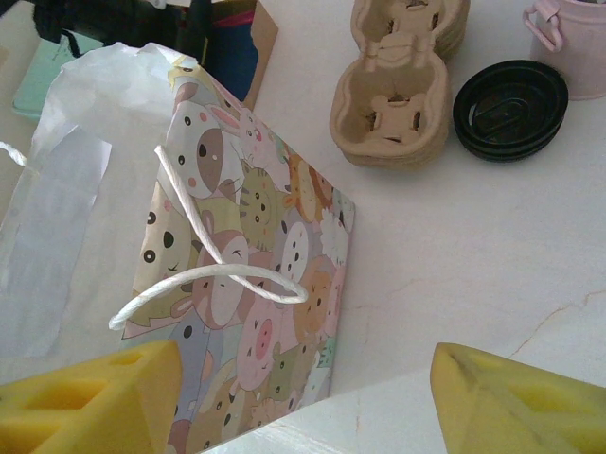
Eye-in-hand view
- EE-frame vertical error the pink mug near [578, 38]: 7.4 centimeters up
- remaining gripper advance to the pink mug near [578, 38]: 25.0 centimeters
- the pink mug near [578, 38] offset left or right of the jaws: 20.7 centimeters right
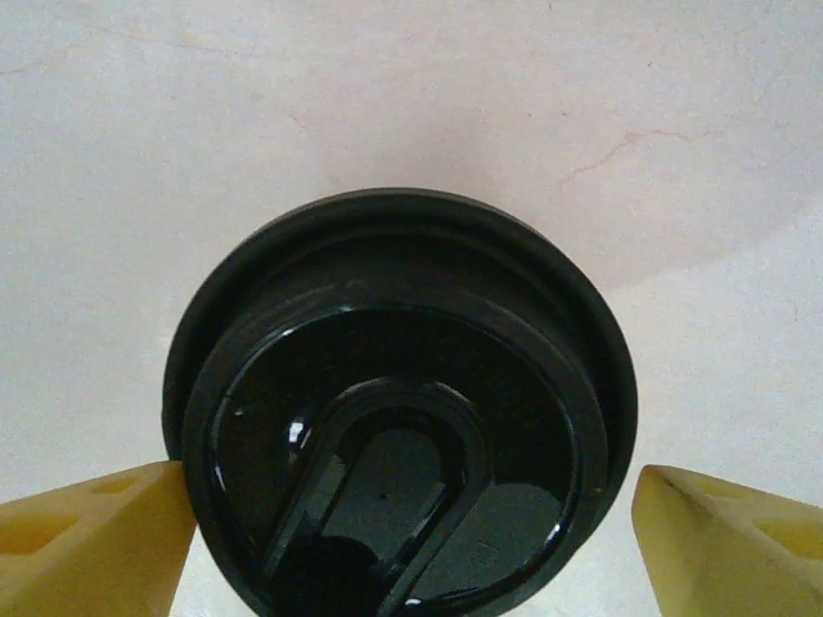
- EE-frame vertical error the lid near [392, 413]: 2.2 centimeters up
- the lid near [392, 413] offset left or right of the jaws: 0.4 centimeters left
